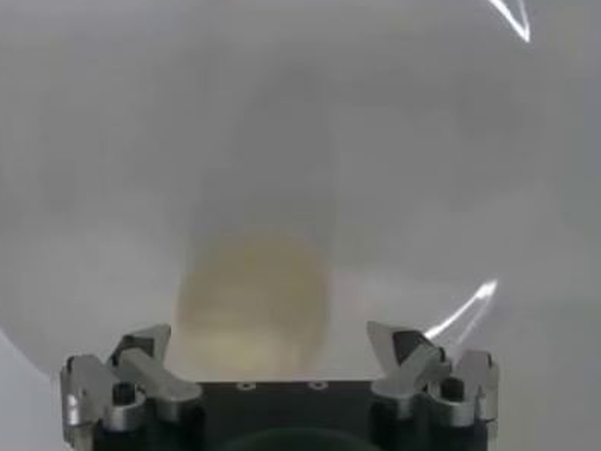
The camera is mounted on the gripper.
Euclidean distance the surface at 541,18 to the surface at 18,298: 0.329m
the surface at 407,251 depth estimate: 0.297m
the surface at 161,199 depth estimate: 0.247m
the surface at 541,18/the surface at 18,298 closer to camera: the surface at 18,298
viewer distance to the surface at 324,130: 0.272m
the surface at 295,5 camera depth: 0.257m
